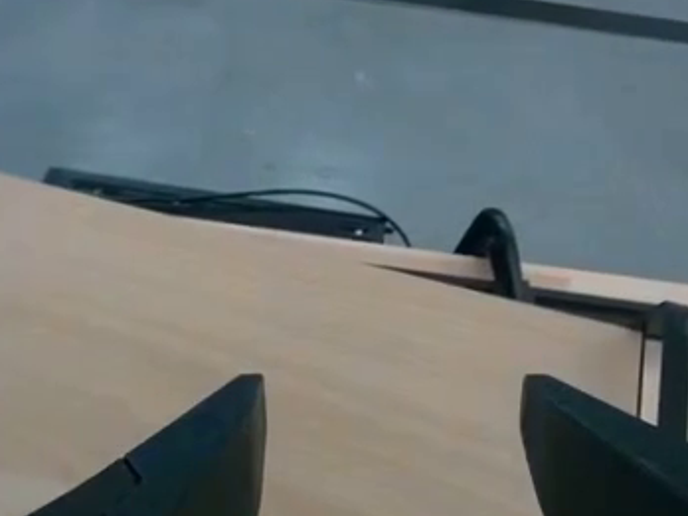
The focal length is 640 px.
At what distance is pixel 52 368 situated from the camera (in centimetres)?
25.2

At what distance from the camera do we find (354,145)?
4.977ft

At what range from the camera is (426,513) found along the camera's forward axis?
24.0cm

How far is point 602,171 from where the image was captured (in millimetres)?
1534

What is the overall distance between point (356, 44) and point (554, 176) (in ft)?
1.925

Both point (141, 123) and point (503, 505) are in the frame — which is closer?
point (503, 505)

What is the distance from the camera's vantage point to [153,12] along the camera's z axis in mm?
1630

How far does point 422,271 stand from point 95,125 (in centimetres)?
126.0

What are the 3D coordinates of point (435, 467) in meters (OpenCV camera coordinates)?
(0.036, 0.082, 0.247)

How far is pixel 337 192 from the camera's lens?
1.463 m

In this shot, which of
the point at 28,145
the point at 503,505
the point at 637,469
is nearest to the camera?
the point at 637,469

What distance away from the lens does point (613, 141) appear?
157.1cm

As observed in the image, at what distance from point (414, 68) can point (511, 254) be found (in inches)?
50.78

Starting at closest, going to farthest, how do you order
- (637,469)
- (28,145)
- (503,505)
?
(637,469) < (503,505) < (28,145)

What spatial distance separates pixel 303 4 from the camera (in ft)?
5.491

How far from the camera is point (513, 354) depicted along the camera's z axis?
0.879ft

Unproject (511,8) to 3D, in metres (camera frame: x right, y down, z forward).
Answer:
(0.439, -0.651, 1.715)

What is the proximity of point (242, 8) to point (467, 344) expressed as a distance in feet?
5.145

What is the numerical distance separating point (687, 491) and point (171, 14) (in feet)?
5.744

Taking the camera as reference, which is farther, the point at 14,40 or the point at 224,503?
the point at 14,40

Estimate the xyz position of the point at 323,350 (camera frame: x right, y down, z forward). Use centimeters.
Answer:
(-0.8, 3.8, 26.2)

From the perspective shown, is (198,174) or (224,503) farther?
(198,174)

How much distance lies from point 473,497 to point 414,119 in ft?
4.542
